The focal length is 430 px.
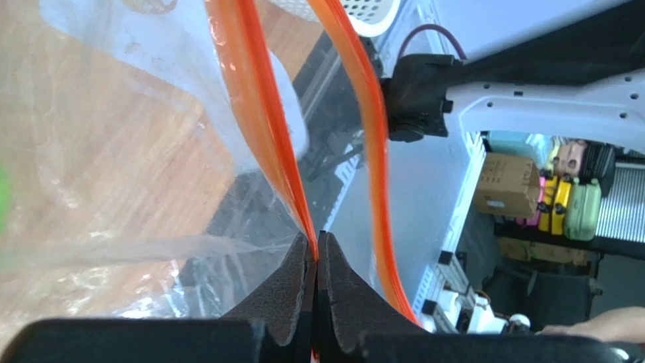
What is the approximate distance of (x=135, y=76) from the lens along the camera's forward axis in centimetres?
32.4

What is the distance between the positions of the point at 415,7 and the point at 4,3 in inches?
22.65

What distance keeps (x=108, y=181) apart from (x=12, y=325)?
0.112 m

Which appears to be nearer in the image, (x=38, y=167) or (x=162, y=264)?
(x=38, y=167)

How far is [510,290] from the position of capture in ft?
9.414

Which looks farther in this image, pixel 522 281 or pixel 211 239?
pixel 522 281

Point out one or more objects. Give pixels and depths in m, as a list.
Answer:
- strip [314, 255]: 0.118 m

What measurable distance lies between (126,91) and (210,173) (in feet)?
0.314

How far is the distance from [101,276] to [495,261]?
13.540 ft

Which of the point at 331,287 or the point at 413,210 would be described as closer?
the point at 331,287

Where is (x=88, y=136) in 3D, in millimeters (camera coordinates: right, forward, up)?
(-167, 303, 32)

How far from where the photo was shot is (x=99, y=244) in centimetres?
31.5

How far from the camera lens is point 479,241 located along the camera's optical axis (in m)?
3.662

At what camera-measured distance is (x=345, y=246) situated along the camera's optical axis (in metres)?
0.589

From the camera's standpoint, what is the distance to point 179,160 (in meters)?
0.357

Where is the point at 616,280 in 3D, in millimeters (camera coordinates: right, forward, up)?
(2455, 3553, -825)

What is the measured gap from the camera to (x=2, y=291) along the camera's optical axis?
0.885ft

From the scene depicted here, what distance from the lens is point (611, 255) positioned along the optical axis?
3682 mm
